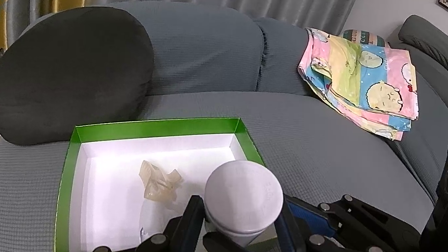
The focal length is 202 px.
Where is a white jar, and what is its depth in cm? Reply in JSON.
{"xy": [244, 195], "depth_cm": 9.4}
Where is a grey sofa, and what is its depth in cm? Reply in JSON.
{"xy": [323, 166], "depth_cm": 41.7}
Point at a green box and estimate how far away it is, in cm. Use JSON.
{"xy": [156, 126], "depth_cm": 27.3}
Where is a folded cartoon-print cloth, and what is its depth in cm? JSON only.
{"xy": [362, 80], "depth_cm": 68.9}
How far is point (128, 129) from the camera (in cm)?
25.7
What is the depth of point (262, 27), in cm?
54.6
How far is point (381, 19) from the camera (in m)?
0.86
